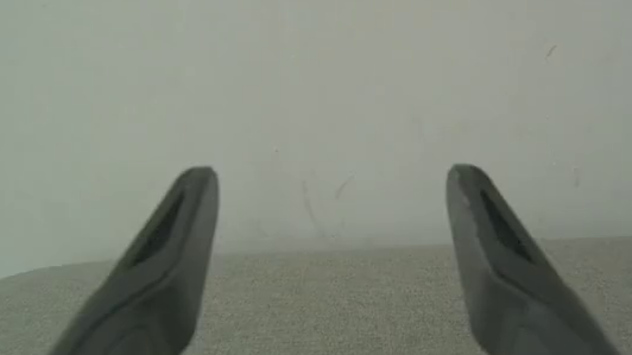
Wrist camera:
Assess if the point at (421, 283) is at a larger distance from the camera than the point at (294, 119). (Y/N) N
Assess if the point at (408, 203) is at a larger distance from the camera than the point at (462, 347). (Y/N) Y
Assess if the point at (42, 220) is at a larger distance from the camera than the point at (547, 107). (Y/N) Y
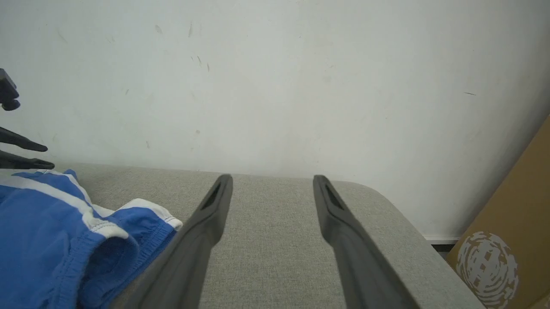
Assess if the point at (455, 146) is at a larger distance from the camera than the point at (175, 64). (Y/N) Y
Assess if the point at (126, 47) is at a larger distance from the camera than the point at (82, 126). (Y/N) N
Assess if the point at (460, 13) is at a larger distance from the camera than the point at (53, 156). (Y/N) N
